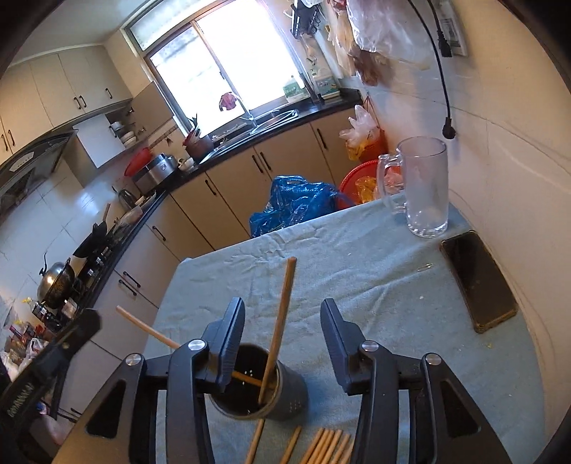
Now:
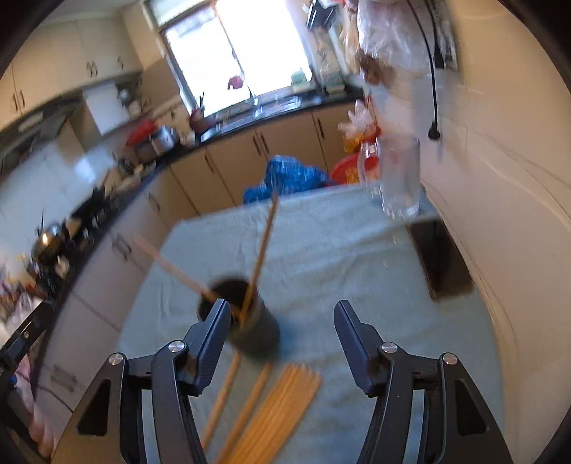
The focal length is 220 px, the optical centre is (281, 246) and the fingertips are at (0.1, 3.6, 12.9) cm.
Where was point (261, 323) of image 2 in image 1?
[285, 386]
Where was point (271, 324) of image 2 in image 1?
[296, 384]
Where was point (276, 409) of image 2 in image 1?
out of view
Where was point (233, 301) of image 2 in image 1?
[251, 371]
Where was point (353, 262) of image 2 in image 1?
[384, 297]
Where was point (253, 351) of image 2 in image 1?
[279, 417]
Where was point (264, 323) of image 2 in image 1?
[289, 384]
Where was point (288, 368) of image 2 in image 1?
[320, 433]
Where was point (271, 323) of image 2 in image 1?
[296, 383]
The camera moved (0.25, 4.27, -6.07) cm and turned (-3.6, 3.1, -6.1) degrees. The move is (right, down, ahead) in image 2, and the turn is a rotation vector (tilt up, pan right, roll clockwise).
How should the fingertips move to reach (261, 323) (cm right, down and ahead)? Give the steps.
Match in image 1: (285, 386)
Lens distortion: too large to triangulate
Depth by eye ≈ 24.5 cm
Right of the camera ≈ -2.4 cm
Down from the camera ≈ 8.9 cm
From the fingertips = (right, down, depth) - fingertips = (-2.4, 8.9, 24.5) - (0.1, 3.6, 12.9) = (-2.5, 5.3, 11.6) cm
Between the fingers? no
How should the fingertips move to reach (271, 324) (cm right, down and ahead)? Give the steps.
Match in image 1: (296, 384)
Lens distortion: too large to triangulate
Depth by eye ≈ 26.9 cm
Right of the camera ≈ -1.3 cm
Down from the camera ≈ 9.9 cm
From the fingertips = (right, down, depth) - fingertips = (-1.3, 9.9, 26.9) - (0.1, 3.6, 12.9) = (-1.4, 6.3, 14.0) cm
Between the fingers? no
